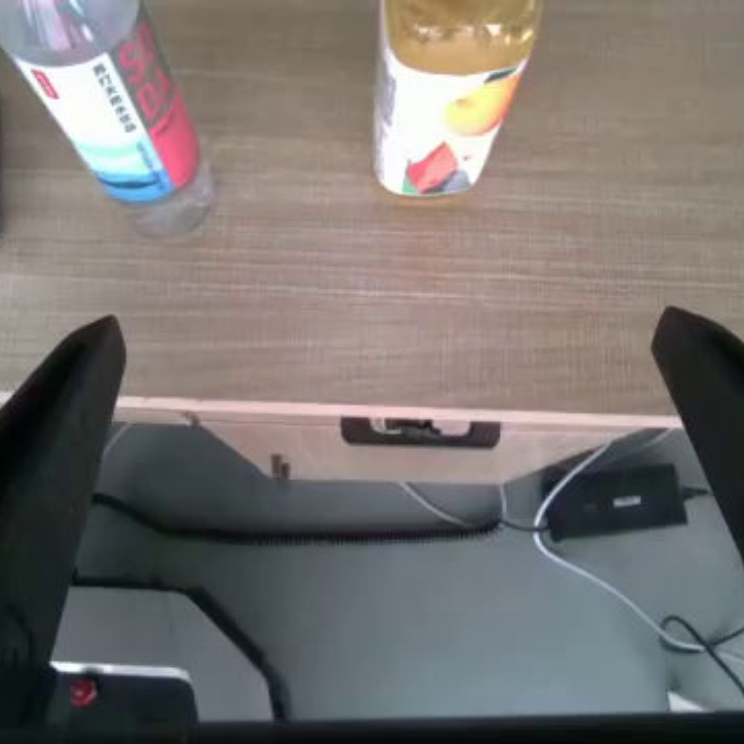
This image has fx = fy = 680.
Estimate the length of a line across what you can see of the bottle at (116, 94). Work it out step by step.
Real span ≈ 5.1 cm
Opposite edges: (65, 131), (164, 60)
Span in the image = √((164 - 65)² + (131 - 60)²) = 122 px
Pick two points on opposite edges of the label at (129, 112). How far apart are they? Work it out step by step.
Real span ≈ 5.0 cm
Opposite edges: (71, 137), (178, 92)
Span in the image = √((178 - 71)² + (137 - 92)²) = 116 px
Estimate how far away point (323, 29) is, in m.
0.432
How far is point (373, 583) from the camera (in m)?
1.016
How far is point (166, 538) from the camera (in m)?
1.026
